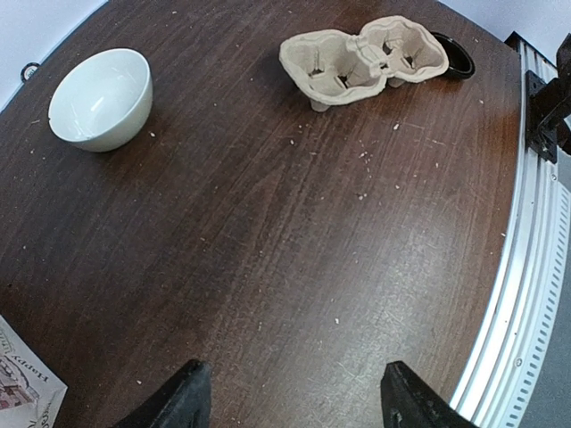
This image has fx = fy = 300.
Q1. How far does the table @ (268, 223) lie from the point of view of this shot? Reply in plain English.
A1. About 11.0in.

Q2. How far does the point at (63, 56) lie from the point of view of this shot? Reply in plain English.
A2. About 12.4in.

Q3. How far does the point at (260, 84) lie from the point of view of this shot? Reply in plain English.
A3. About 12.6in.

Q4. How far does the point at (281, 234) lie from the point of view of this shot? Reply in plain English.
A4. About 10.9in.

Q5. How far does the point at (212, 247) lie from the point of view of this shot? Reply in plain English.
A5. About 10.5in.

